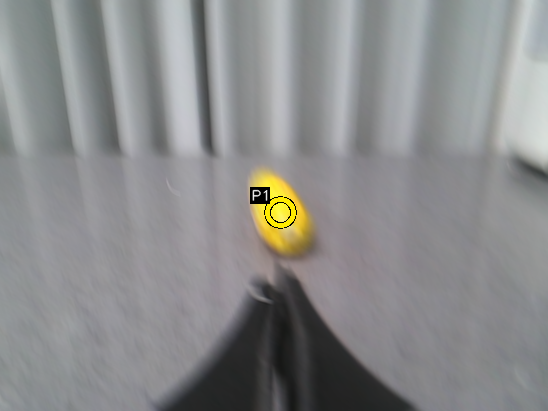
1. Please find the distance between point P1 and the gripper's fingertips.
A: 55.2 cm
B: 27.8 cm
B
